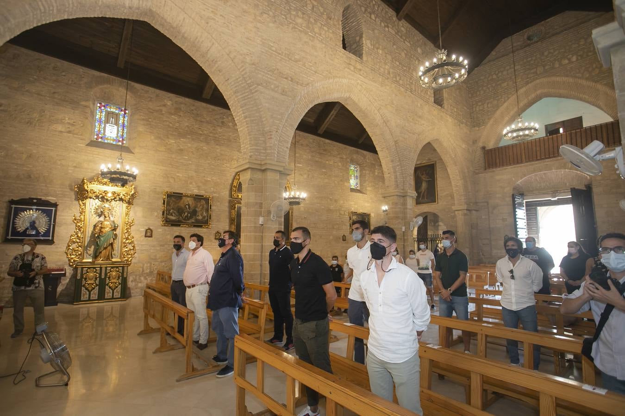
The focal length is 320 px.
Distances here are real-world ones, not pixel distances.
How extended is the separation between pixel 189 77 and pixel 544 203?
1735cm

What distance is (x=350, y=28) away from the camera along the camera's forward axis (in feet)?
34.7

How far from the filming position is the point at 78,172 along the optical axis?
8.60 m

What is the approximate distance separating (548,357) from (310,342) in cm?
369

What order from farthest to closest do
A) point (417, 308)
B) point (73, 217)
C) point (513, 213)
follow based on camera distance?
point (513, 213) > point (73, 217) > point (417, 308)

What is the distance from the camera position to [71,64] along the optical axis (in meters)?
8.73

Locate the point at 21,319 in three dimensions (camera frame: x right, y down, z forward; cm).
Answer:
(-490, 188, 538)

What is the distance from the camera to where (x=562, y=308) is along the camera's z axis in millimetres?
2486

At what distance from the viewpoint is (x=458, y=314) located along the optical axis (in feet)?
13.9

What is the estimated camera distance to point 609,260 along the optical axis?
7.07 ft

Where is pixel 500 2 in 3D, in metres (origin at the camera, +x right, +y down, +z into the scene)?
(7.53, -8.25, 12.79)

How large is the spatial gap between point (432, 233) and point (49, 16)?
18.2 metres

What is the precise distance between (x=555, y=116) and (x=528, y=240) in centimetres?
1508

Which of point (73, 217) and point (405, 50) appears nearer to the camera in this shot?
point (73, 217)

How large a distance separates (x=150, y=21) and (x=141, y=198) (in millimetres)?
5090

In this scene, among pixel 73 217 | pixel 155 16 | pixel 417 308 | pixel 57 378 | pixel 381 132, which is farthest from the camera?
pixel 381 132

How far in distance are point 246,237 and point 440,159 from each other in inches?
536

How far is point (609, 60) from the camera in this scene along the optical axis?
2.39 m

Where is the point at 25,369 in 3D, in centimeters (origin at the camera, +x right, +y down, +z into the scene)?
(-356, 201, 396)

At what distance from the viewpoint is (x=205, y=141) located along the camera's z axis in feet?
36.2

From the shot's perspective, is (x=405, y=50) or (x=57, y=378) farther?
(x=405, y=50)

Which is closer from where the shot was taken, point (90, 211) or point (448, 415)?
point (448, 415)

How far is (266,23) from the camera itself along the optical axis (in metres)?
7.67
